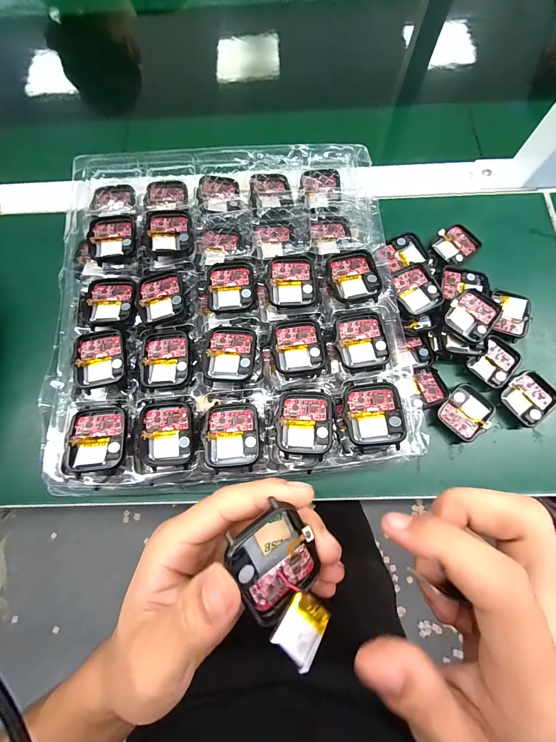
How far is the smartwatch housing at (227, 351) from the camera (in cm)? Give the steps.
Endpoints: (230, 327), (230, 381)
Physical span ≈ 4.0 cm
Span in pixels = 381 - 327 = 54 px
Focal length ≈ 300 px
Distance = focal length * physical span / span in pixels = 300 * 4.0 / 54 = 22.2 cm
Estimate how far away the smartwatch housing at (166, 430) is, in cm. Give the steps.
Endpoints: (166, 403), (166, 466)
Physical span ≈ 4.4 cm
Span in pixels = 466 - 403 = 63 px
Distance = focal length * physical span / span in pixels = 300 * 4.4 / 63 = 21.0 cm
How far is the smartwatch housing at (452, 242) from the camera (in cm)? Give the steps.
Endpoints: (439, 230), (470, 258)
Physical span ≈ 4.2 cm
Span in pixels = sqrt((470 - 439)^2 + (258 - 230)^2) = 42 px
Distance = focal length * physical span / span in pixels = 300 * 4.2 / 42 = 30.0 cm
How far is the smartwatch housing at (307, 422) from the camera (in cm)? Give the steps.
Endpoints: (304, 391), (304, 456)
Physical span ≈ 4.4 cm
Span in pixels = 456 - 391 = 65 px
Distance = focal length * physical span / span in pixels = 300 * 4.4 / 65 = 20.3 cm
